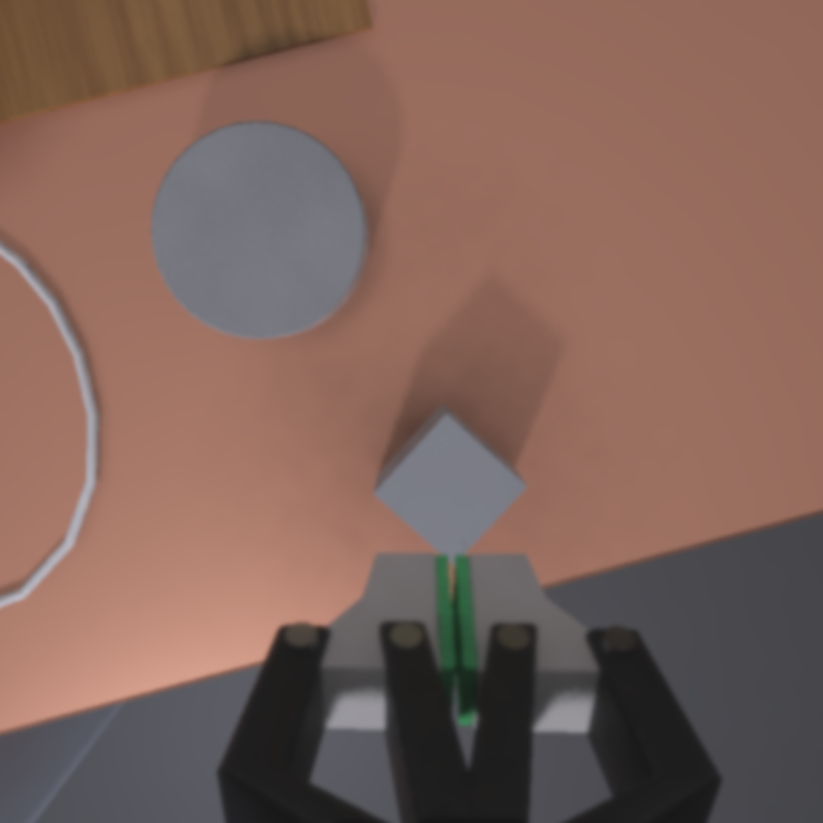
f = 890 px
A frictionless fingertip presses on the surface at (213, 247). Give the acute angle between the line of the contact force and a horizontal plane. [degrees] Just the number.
90

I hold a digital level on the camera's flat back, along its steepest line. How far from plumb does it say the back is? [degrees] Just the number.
84

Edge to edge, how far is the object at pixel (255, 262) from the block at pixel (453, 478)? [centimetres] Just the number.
4.0

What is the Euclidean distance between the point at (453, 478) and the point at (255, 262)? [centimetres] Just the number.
7.6

